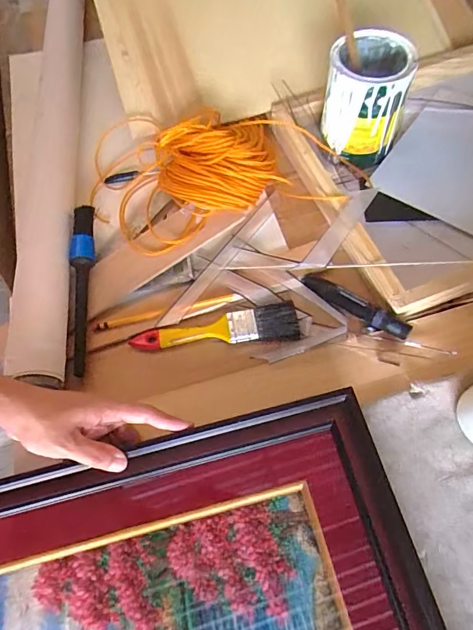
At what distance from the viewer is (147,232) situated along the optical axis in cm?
55.7

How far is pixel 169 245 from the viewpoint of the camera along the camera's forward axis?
0.537 metres

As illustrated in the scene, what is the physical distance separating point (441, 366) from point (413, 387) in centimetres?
4.0

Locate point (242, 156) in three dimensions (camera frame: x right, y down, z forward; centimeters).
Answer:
(0.8, -20.9, 56.9)

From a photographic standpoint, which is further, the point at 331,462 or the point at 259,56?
the point at 259,56

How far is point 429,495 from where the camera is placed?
0.414 meters

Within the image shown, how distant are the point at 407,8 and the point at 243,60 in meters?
0.473

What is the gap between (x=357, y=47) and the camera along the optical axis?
570 mm

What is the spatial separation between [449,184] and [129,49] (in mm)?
545

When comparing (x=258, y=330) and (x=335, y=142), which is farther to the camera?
(x=335, y=142)

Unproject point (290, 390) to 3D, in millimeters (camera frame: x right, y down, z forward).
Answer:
(60, 83, 475)

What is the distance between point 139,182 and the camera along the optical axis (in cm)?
60.9

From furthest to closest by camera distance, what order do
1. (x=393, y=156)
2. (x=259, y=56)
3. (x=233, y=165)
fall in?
(x=259, y=56)
(x=393, y=156)
(x=233, y=165)

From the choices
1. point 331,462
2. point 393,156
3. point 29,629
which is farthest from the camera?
point 393,156

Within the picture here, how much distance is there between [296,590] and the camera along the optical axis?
0.379 meters

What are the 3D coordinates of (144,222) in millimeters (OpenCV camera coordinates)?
(-122, -123, 572)

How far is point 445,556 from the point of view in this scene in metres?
0.391

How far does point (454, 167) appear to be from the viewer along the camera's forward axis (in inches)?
27.21

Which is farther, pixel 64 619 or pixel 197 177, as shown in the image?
pixel 197 177

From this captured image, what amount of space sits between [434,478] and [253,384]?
0.661 feet

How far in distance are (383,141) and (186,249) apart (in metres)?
0.310

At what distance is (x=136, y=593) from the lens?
386 mm

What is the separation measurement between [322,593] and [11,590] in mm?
280
